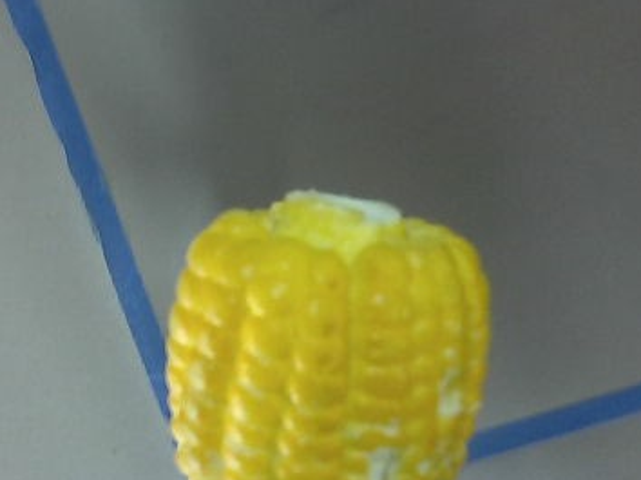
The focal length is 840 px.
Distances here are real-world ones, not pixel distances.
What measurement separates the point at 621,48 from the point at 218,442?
152 mm

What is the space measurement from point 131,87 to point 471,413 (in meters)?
0.127

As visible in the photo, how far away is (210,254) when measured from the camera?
137mm

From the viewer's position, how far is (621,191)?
234mm

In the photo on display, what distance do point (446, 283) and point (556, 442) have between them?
0.135m

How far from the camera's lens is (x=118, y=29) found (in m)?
0.215

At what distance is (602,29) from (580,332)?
0.082 m

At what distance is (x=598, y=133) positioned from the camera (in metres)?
0.230

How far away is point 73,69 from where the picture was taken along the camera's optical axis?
0.217 m

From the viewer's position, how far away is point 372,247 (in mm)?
137

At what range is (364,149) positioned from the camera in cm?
22.7

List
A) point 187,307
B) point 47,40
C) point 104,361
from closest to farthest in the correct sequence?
point 187,307, point 47,40, point 104,361

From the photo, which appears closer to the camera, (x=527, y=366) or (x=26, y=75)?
(x=26, y=75)

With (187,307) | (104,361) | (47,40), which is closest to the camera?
(187,307)

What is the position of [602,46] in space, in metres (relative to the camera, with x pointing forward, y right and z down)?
(0.224, 0.072, -0.050)

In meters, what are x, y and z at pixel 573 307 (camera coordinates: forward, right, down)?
(0.242, 0.070, 0.019)

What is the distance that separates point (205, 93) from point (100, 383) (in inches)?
3.47

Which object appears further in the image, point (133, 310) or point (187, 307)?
point (133, 310)

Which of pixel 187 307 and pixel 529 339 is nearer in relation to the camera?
pixel 187 307

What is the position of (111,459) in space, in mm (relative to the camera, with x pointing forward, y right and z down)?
(243, -61, 65)

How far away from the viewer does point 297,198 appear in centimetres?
14.9

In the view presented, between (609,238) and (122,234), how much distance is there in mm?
133

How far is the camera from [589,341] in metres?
0.244
